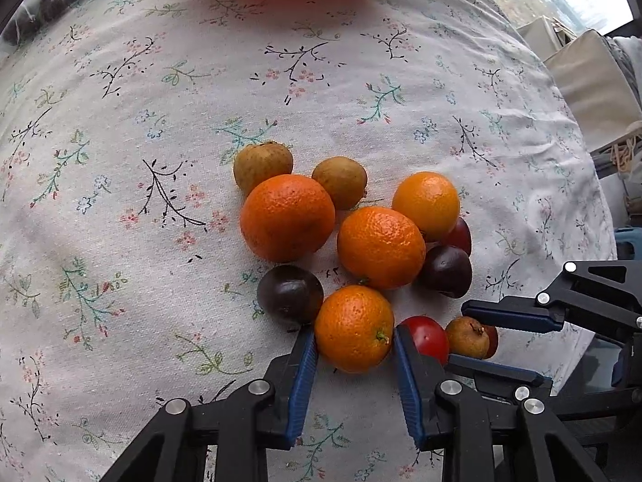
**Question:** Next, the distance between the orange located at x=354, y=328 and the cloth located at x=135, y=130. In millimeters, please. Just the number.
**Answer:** 153

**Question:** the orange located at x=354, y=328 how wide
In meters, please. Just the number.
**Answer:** 0.03

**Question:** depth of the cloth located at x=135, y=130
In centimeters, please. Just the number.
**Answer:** 11

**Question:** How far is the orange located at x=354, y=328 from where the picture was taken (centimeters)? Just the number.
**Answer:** 11

